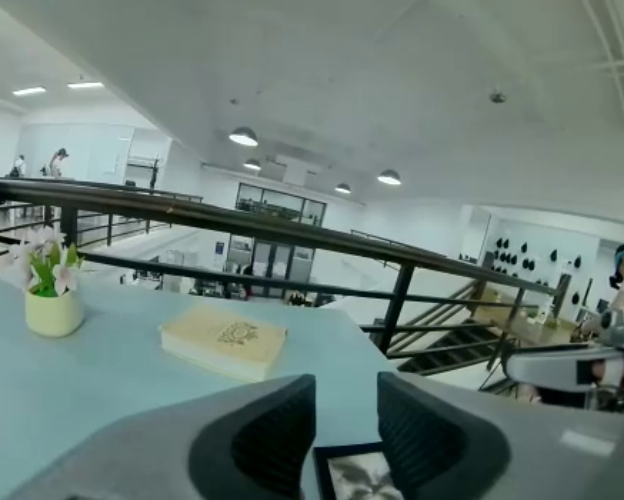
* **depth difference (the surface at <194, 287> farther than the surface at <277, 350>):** 423.7 centimeters
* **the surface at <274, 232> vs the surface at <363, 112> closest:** The surface at <274, 232>
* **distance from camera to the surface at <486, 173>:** 303.3 centimeters
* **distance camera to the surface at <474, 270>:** 101.4 centimeters
